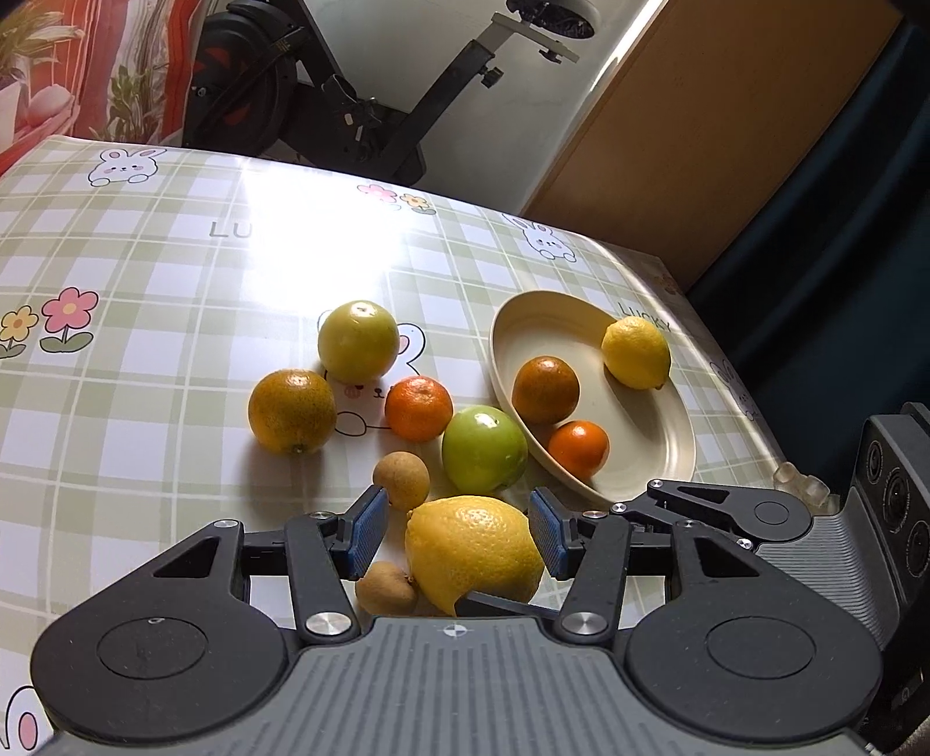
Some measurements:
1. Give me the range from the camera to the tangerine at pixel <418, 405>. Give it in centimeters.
It's about 22.1 cm away.
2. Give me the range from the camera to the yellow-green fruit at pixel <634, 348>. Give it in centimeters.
It's about 32.0 cm away.
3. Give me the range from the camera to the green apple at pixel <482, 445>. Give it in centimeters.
It's about 21.0 cm away.
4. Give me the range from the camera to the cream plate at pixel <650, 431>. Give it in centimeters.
It's about 32.9 cm away.
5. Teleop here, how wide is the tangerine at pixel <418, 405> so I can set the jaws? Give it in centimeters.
I'd say 3.5 cm.
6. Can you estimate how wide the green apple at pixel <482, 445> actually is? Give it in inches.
Maybe 1.7 in.
